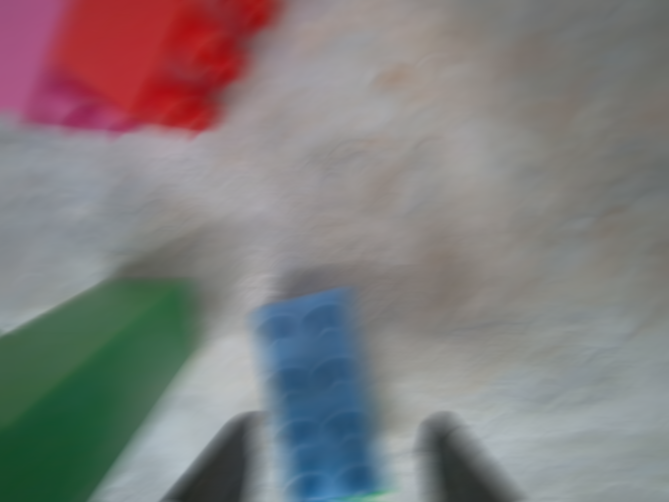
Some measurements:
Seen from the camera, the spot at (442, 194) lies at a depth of 4.1 in.
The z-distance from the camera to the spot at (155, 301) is 3.8 in.
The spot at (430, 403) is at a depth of 5.1 in.
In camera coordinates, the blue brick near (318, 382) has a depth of 3.6 in.
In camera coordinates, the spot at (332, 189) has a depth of 4.1 in.
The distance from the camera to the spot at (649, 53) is 3.6 in.
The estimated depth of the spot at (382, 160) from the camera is 4.0 in.
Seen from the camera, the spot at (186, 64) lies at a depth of 3.0 in.
